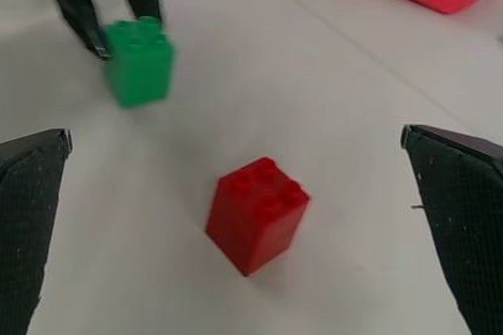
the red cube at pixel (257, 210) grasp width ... 2 inches
